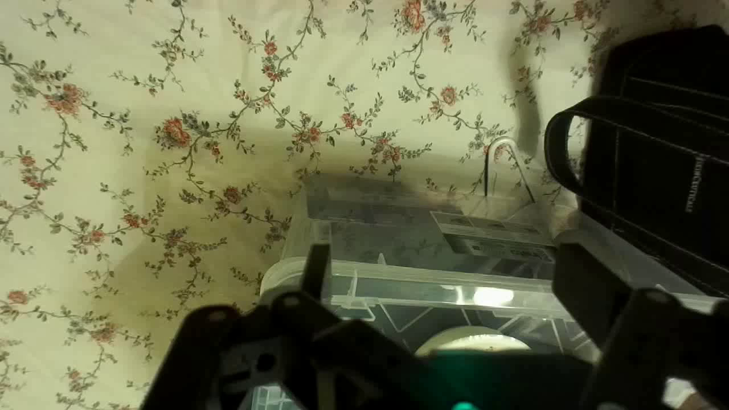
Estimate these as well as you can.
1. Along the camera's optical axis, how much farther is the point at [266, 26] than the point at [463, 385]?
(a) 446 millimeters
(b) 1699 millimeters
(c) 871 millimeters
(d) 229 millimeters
a
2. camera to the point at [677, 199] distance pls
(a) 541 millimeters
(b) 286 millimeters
a
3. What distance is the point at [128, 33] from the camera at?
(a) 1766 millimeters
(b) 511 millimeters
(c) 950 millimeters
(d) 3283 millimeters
b
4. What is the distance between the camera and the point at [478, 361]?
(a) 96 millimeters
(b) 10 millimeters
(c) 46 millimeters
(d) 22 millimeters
a
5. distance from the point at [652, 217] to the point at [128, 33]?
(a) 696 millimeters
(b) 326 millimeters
a
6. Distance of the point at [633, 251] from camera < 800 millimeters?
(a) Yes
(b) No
a
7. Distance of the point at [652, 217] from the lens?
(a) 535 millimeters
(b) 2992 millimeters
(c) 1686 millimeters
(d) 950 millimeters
a
